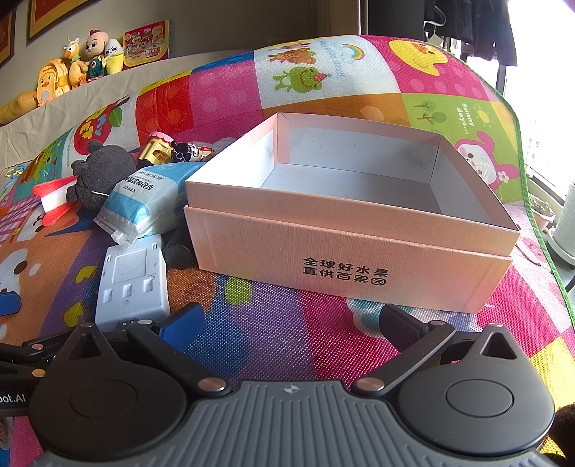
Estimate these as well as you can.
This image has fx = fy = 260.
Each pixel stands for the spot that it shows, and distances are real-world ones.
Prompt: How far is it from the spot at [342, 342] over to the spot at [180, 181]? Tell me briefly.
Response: Around 173 millimeters.

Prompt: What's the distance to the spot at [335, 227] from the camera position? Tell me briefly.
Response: Roughly 133 millimeters from the viewpoint.

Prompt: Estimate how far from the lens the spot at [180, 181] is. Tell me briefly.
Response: That's 206 millimeters.

